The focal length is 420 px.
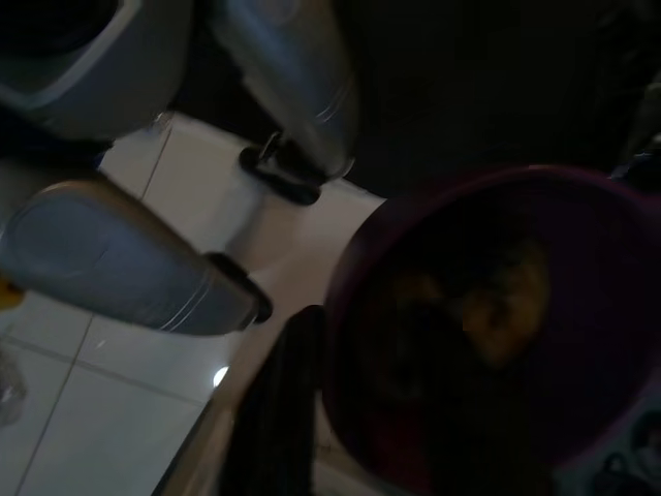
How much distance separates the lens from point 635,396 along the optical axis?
0.125 meters

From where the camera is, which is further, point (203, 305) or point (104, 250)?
point (203, 305)

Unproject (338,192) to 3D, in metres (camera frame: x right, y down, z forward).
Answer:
(0.014, -0.100, 0.865)

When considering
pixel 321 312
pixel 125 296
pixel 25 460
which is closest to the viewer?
pixel 321 312

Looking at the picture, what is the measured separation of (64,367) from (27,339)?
94 millimetres

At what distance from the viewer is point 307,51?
0.336m

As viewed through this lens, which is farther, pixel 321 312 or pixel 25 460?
pixel 25 460

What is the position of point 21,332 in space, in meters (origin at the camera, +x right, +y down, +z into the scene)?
(-0.627, 0.184, 0.839)

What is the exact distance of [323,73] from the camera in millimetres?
366

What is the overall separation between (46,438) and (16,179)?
0.821 metres

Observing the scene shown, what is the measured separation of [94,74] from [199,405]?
2.454ft

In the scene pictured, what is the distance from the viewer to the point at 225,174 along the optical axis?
2.794ft

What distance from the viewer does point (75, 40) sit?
0.692ft

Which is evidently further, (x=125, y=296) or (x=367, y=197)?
(x=367, y=197)

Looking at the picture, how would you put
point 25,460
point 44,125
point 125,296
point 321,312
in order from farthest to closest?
point 25,460 → point 125,296 → point 44,125 → point 321,312

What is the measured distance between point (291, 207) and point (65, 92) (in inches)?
25.40

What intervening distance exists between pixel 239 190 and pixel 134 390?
452 mm

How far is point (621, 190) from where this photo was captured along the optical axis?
11.2cm

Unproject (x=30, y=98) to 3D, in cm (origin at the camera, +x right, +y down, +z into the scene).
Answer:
(-15.1, -7.2, 20.9)

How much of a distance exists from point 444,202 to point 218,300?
1.168 feet

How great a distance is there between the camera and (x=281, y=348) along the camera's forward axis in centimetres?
8.7

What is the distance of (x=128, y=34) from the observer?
22.1 cm

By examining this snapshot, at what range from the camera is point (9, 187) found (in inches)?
9.30
